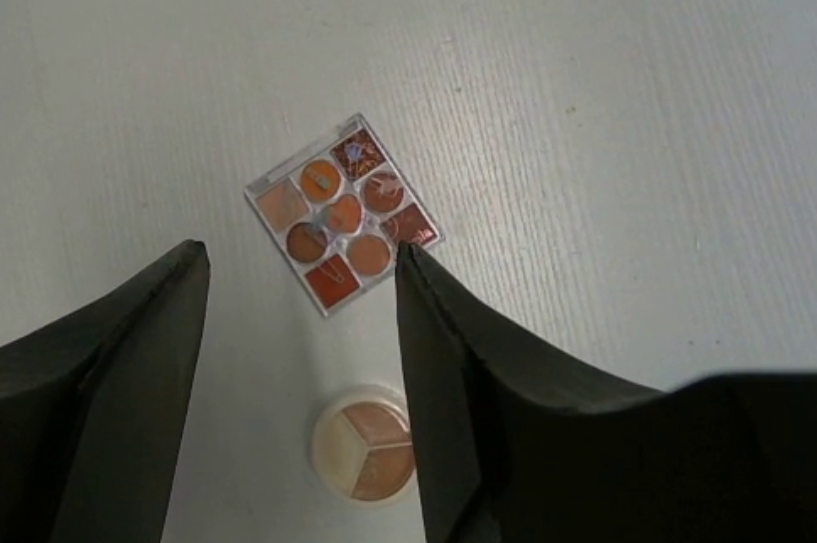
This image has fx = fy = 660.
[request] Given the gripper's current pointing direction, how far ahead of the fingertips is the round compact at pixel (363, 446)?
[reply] 11 millimeters
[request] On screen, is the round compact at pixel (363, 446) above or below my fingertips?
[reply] below
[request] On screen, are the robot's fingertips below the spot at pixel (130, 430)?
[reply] no
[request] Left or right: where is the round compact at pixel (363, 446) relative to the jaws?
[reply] right
